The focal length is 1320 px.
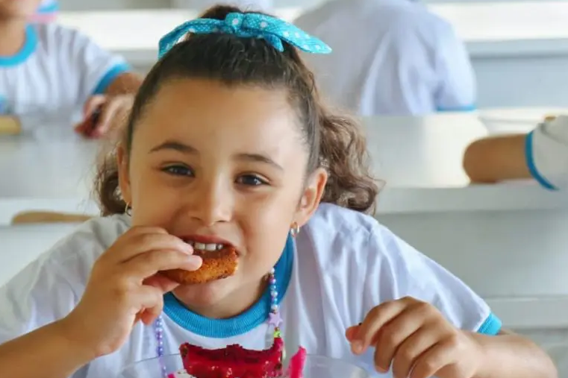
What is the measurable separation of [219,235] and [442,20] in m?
2.04

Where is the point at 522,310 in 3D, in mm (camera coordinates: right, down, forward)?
(390, 199, 2182)

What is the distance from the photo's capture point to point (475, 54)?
3.72 meters

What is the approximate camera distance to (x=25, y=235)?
76.9 inches

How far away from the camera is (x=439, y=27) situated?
3.12 meters

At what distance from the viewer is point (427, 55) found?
3.11m

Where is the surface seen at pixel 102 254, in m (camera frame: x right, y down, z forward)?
(-0.16, 0.06, 1.16)

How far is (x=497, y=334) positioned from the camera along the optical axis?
138cm

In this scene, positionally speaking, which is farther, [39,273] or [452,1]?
[452,1]

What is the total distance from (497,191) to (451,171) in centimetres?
15

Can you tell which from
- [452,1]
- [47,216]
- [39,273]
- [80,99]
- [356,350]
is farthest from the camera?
[452,1]

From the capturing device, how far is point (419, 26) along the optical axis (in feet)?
10.2

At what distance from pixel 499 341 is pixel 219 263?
11.1 inches

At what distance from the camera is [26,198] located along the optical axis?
1906 mm

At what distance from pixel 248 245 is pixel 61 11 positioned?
4306mm

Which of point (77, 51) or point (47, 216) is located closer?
point (47, 216)

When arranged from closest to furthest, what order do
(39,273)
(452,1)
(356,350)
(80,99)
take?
(356,350) → (39,273) → (80,99) → (452,1)

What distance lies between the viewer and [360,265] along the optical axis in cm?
143

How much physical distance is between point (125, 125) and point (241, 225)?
230 mm

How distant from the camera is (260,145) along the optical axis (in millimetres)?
1239

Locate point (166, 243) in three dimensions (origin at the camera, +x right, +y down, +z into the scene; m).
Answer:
(-0.10, 0.05, 1.13)

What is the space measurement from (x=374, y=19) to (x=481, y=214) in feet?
3.66
